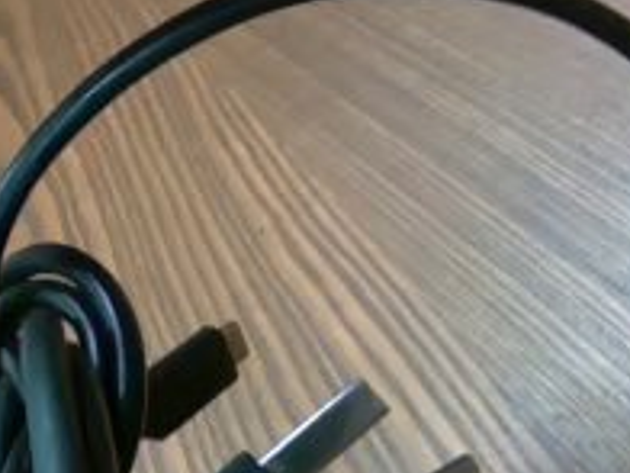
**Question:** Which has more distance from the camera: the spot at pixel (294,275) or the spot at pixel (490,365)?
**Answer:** The spot at pixel (294,275).

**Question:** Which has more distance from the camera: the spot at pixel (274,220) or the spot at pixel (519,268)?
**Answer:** The spot at pixel (274,220).

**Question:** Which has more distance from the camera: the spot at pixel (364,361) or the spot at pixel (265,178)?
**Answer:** The spot at pixel (265,178).

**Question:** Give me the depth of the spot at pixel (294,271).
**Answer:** About 36.8 cm.

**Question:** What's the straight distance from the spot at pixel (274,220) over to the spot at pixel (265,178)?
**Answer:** About 2.4 cm.

